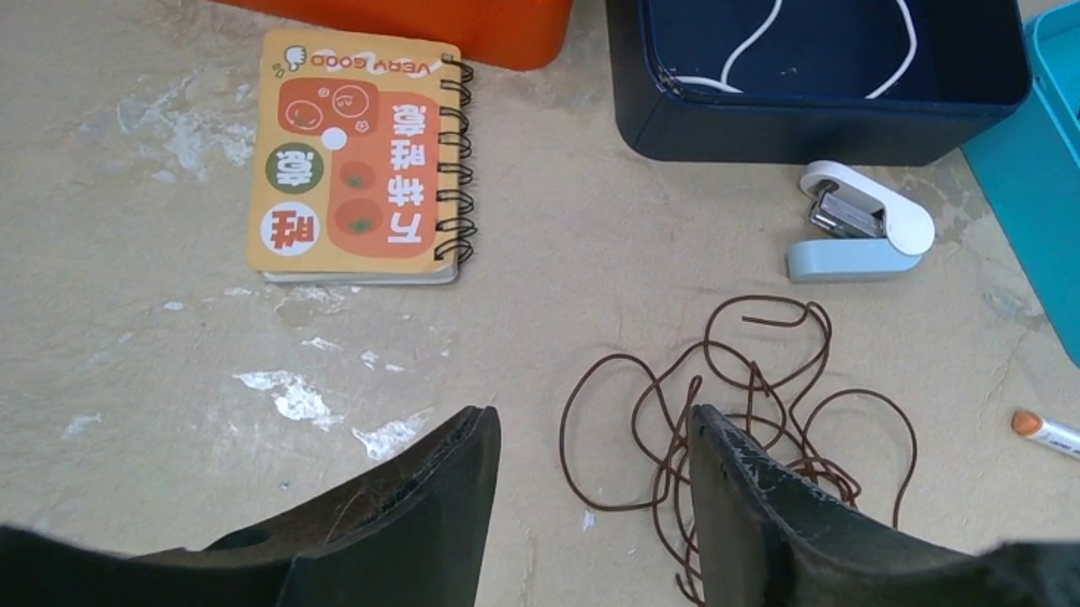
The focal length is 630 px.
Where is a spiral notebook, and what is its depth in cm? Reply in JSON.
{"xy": [362, 175], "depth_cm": 25.6}
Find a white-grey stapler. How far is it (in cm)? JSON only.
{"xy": [877, 227], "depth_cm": 29.7}
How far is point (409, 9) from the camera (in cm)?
25.8
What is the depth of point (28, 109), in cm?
24.3
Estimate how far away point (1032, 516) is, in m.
0.311
